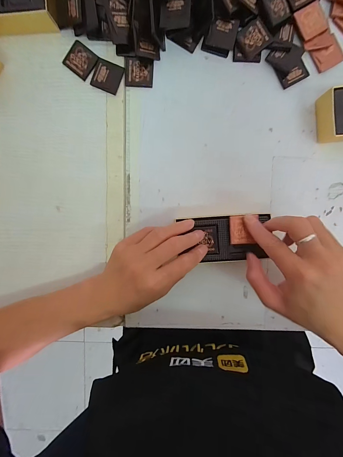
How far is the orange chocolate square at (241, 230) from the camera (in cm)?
26.3
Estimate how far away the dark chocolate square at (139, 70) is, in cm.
28.1
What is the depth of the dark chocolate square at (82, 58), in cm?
27.6
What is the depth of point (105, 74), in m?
0.277
